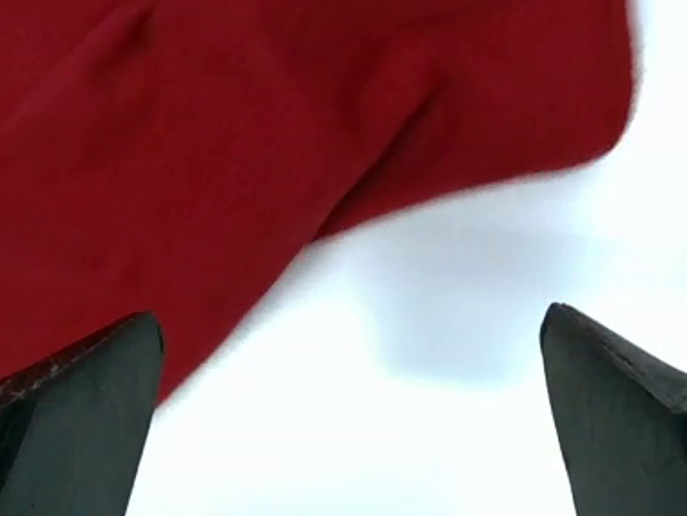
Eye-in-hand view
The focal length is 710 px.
> Along the viewing direction, how far away is the spot at (297, 479)? (in centimeters)
28.7cm.
> Report the point-to-point distance between the spot at (22, 292) and the spot at (297, 479). (in centimeters)
13.1cm.
> Is the distance from the camera to the spot at (203, 163) smaller than the distance from the camera to the spot at (625, 15)?
No.
> Work out how far the spot at (8, 106) is from the spot at (374, 95). (in centimeters)
13.7cm.
> nearer the camera? the spot at (272, 377) or the spot at (374, 95)
The spot at (374, 95).
> Find the distance between the spot at (22, 292) and the camera. (in centimeters)
28.2cm.
> How far is the spot at (272, 377) located from the spot at (203, 163)? (in centimeters)
8.7cm.
> depth from camera for the spot at (8, 106)
(in centimeters)
26.3cm.
